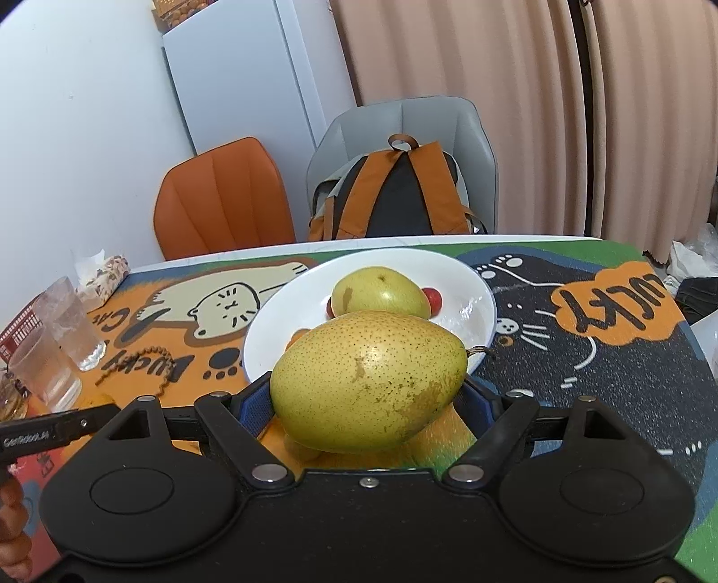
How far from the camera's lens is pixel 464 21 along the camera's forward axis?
937mm

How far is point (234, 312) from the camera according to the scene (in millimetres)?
386

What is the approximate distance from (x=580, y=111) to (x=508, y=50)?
1.244 feet

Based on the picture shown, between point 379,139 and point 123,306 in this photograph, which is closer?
point 123,306

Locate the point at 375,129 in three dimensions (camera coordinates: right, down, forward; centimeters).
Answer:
(1.6, -41.1, 76.1)

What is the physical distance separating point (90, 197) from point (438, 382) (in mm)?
1070

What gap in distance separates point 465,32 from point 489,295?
4.219ft

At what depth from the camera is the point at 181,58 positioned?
2.714 feet

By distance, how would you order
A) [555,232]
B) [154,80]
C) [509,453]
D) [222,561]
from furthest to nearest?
[555,232], [154,80], [509,453], [222,561]

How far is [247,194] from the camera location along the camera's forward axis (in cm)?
99.6

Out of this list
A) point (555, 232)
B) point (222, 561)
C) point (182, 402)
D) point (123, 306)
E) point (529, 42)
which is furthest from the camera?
point (555, 232)

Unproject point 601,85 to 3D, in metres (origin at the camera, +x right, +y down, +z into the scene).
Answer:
(0.941, -0.847, 0.900)

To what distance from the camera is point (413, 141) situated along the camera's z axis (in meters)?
0.65

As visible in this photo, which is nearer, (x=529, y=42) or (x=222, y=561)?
(x=222, y=561)

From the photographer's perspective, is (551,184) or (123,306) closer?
(123,306)

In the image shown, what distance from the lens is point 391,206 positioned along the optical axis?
0.65 metres

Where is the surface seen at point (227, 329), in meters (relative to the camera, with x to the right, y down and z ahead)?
(-0.162, 0.039, 0.359)

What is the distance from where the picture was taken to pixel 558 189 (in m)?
1.25

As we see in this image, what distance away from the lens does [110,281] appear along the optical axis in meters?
0.54

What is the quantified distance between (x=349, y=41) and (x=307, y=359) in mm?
1466

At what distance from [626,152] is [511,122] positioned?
548mm

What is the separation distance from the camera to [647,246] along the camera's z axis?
1274 mm

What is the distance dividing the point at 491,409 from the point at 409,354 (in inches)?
1.32
